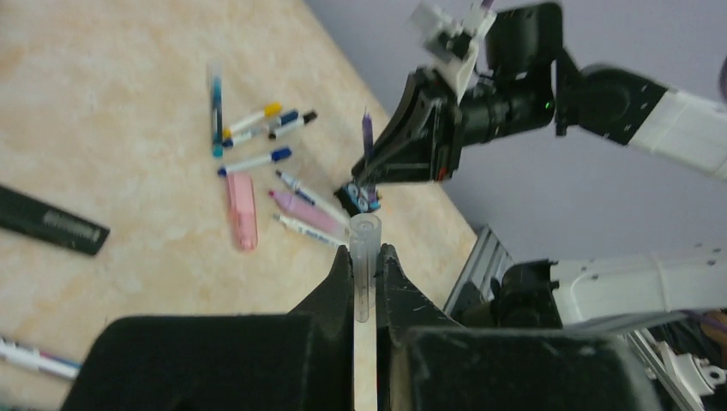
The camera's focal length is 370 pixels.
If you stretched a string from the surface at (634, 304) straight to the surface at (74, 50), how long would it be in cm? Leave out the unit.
62
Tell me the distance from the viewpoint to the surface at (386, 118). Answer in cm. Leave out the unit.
72
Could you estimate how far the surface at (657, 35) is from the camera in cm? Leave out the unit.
56
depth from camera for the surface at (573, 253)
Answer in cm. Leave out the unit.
73
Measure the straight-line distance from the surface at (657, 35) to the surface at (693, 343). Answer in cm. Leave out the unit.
109
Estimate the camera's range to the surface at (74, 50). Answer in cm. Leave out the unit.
34
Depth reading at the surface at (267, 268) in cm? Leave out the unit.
36
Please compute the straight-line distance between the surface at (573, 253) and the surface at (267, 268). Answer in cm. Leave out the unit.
63
